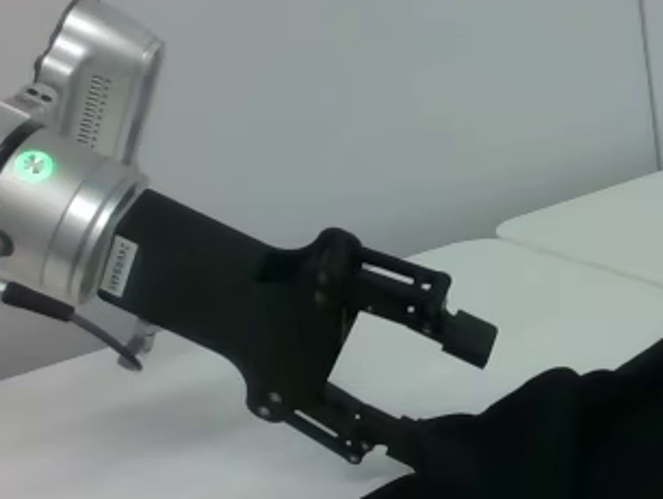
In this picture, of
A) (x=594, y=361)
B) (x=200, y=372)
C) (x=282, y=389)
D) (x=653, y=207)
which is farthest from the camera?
(x=653, y=207)

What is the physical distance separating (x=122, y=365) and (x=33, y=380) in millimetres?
94

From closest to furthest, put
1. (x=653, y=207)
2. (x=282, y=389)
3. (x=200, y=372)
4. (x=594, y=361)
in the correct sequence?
1. (x=282, y=389)
2. (x=594, y=361)
3. (x=200, y=372)
4. (x=653, y=207)

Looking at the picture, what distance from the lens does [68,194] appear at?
1.774 ft

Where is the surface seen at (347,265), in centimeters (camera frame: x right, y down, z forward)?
(0.6, 0.6, 52.4)

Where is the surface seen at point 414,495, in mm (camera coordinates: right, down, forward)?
(33, 96, 516)

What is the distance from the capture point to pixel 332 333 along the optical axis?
529 mm

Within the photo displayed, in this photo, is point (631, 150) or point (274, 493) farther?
point (631, 150)

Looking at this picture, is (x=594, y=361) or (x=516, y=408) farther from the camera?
(x=594, y=361)

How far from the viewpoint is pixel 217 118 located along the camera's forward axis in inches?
34.68

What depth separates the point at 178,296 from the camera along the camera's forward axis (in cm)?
54.1

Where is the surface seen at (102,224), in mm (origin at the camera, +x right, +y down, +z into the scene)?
(-91, -10, 539)

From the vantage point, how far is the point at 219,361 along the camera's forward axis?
2.494 ft

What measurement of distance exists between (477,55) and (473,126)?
0.052 meters

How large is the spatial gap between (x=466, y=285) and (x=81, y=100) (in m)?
0.295

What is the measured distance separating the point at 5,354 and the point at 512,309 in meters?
0.328

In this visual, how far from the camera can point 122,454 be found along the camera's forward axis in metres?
0.658

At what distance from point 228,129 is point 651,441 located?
17.19 inches

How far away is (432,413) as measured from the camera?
2.050 feet

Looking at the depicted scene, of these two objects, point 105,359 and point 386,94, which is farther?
point 386,94

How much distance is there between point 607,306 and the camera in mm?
719

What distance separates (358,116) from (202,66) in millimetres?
115

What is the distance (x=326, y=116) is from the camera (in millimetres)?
906
